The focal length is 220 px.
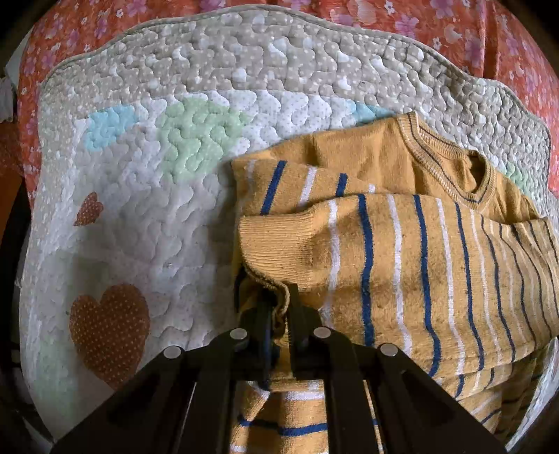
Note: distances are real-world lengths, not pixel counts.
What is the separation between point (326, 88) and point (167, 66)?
0.15m

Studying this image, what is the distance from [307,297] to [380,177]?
0.334ft

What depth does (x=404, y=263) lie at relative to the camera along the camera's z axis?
114 mm

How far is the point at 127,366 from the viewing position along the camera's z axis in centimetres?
10.2

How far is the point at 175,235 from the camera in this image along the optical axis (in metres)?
0.15

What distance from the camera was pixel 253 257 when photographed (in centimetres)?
11.4

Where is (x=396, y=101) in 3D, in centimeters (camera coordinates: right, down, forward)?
(11.6, -13.0, 15.7)

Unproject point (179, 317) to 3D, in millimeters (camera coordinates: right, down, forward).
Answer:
(-66, 56, 126)

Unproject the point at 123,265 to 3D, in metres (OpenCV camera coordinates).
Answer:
(-0.126, 0.025, 0.140)

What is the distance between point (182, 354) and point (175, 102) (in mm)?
206

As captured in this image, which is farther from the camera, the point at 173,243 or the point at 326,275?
the point at 173,243

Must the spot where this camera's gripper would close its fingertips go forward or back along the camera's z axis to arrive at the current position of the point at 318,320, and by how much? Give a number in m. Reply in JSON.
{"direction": "back", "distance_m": 0.044}

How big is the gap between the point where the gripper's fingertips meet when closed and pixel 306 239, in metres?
0.04

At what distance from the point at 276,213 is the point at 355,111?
12.7cm

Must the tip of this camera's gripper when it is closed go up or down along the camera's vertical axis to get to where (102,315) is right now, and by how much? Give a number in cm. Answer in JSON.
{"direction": "down", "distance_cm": 2.9}

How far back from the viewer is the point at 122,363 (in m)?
0.10

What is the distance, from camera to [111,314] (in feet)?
0.39

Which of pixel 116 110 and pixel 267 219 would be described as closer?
pixel 267 219

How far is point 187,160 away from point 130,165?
0.223ft

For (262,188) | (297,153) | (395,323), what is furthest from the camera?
(297,153)

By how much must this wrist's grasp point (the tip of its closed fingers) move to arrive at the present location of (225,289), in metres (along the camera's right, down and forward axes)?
(-0.034, 0.002, 0.005)

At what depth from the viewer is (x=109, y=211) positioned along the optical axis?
0.515 feet

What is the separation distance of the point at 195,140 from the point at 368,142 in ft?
0.48

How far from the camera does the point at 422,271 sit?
4.37 inches

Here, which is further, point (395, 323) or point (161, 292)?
point (161, 292)

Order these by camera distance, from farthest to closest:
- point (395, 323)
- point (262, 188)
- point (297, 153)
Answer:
point (297, 153)
point (262, 188)
point (395, 323)

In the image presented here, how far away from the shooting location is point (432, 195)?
135 mm
